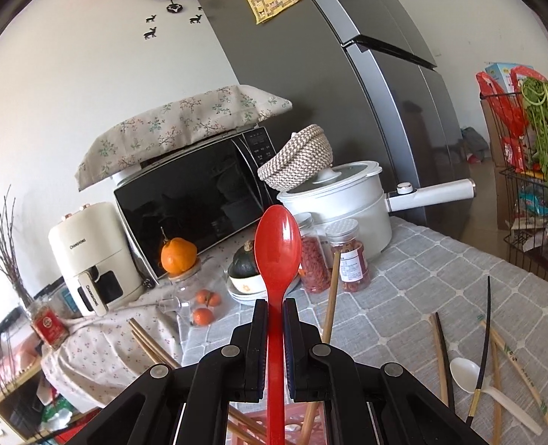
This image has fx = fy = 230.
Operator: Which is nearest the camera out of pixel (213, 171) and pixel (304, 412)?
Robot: Out of pixel (213, 171) and pixel (304, 412), closest to the camera is pixel (304, 412).
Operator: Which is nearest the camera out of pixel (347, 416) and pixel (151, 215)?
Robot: Out of pixel (347, 416) and pixel (151, 215), closest to the camera is pixel (347, 416).
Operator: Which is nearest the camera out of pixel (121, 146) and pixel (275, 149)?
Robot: Out of pixel (121, 146) and pixel (275, 149), closest to the camera is pixel (121, 146).
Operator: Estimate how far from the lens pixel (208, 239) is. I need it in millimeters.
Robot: Pixel (208, 239) appears at a camera distance of 567 millimeters.
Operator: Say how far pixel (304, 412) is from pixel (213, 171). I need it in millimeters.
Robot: Pixel (304, 412) and pixel (213, 171) sit about 545 millimeters from each other.
